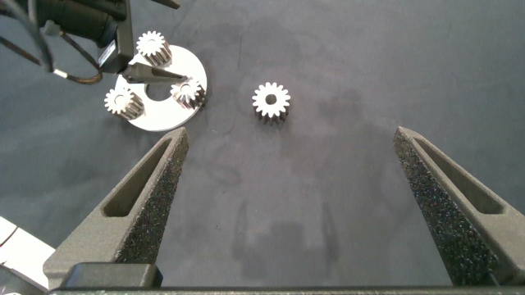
what depth is the small gear at 271,98 at
Answer:
14.2 inches
Where along the depth axis is the smaller gear at 125,106, counting from the camera?
Answer:
14.3 inches
Quick check: the small gear at 271,98 wider than 1 inch? (Y/N)
Answer:
Y
